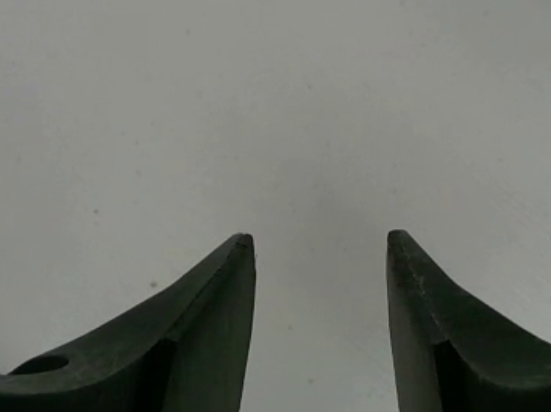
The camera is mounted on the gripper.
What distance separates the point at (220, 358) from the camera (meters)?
It's about 0.110 meters away.
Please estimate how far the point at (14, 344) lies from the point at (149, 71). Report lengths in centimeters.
Somewhere around 25.0 centimeters.
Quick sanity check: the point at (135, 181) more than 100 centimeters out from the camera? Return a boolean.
False
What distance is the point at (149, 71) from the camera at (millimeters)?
Somewhere near 424 millimeters.
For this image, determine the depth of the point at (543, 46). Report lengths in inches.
Maybe 11.8 inches.
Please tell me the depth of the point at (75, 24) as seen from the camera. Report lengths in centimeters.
That's 45.2 centimeters.
